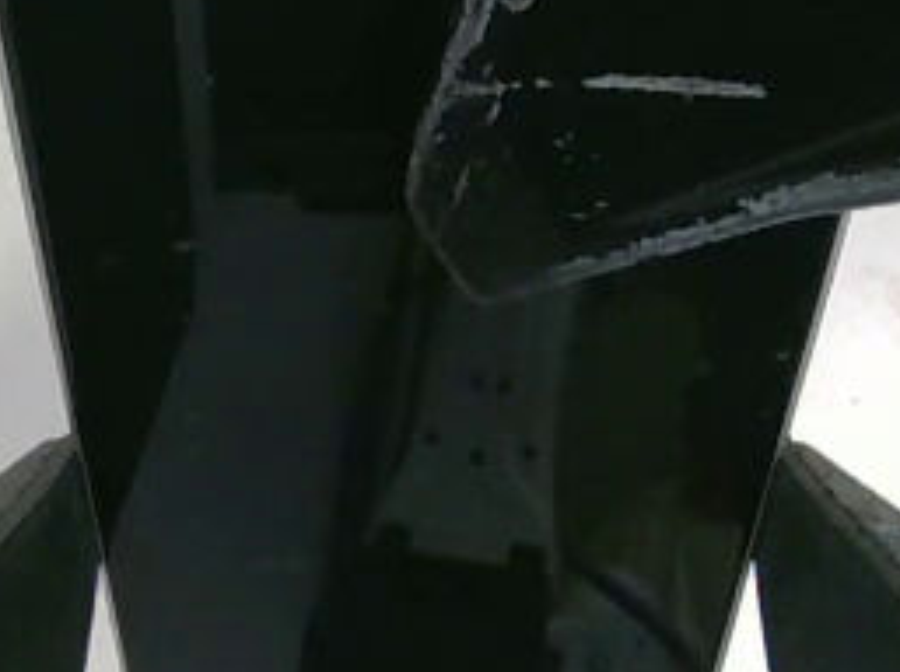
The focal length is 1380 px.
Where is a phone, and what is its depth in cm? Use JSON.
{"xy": [428, 530], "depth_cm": 14.9}
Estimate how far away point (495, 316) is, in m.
0.129
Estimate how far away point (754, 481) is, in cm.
14.2
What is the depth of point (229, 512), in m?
0.146
